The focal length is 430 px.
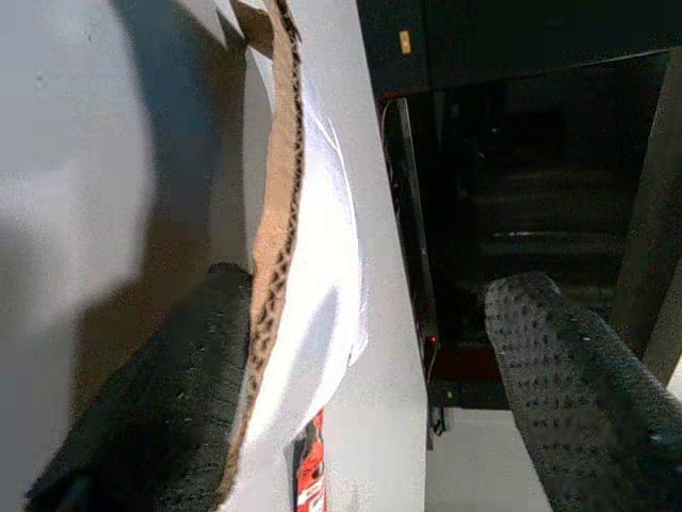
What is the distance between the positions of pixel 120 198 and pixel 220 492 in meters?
0.089

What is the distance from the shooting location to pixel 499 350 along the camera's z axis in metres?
0.096

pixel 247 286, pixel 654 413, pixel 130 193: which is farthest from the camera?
pixel 130 193

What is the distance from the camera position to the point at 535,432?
7.9 cm

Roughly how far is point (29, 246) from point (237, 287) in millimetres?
54

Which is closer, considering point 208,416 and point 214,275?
point 208,416

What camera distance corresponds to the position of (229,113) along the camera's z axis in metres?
0.189

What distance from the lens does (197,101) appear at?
0.544 feet

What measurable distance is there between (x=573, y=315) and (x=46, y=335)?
4.40 inches

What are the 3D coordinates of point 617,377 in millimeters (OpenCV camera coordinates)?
(41, 19, 64)

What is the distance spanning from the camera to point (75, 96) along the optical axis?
0.369 feet

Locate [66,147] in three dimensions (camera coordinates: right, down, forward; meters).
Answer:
(-0.069, -0.026, 0.108)

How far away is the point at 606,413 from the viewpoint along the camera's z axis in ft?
0.205

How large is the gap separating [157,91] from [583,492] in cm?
15.5

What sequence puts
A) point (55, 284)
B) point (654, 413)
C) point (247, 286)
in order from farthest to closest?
point (55, 284) > point (247, 286) > point (654, 413)

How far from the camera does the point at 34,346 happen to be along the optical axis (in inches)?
3.78

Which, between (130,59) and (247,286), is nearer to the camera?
(247,286)

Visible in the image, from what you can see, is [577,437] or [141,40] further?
[141,40]

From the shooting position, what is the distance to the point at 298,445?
0.824 ft

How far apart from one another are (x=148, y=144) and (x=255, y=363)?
0.299 ft

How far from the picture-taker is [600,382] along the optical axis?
0.065 m

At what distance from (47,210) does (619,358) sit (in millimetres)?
121

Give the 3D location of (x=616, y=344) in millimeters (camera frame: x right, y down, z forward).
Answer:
(44, 15, 70)
